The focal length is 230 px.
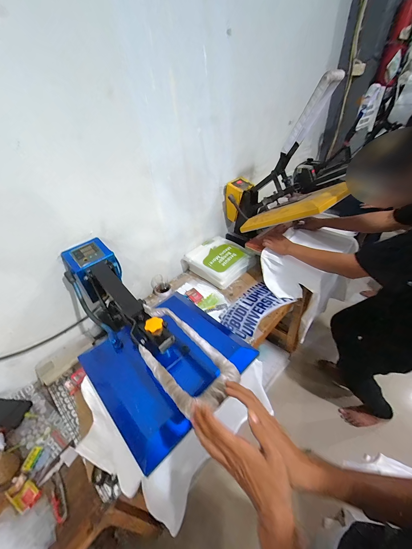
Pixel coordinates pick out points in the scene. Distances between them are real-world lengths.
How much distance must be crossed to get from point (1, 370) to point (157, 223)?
2.504 ft

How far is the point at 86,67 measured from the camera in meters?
0.604

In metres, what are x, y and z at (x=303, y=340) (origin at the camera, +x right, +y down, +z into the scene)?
(0.485, 0.328, 1.135)

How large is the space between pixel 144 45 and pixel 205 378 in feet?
3.247

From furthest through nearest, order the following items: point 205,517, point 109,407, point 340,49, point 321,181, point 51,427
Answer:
point 321,181
point 340,49
point 205,517
point 51,427
point 109,407

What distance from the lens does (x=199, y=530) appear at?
998 millimetres

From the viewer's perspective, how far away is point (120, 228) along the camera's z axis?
0.891 m

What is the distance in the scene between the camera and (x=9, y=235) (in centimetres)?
65.1

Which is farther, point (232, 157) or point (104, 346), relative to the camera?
point (232, 157)

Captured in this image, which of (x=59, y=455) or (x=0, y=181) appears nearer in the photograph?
(x=0, y=181)

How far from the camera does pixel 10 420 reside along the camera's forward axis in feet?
2.431

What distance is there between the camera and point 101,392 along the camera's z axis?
58.2 cm

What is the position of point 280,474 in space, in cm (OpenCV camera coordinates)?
(10.2, 27.3, 31.0)

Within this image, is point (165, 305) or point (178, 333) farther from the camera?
point (165, 305)

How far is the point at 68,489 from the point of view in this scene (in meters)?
0.616

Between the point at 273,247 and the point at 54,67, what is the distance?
0.913m

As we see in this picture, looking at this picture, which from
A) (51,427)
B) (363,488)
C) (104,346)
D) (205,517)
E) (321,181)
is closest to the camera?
(363,488)

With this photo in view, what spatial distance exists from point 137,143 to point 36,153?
30.5 cm

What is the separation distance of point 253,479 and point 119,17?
1.061 metres

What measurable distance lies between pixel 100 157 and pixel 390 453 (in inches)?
76.69

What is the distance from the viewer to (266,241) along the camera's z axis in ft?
3.440

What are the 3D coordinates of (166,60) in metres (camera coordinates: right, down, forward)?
(-0.128, -0.703, 0.744)

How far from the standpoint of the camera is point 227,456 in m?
0.336
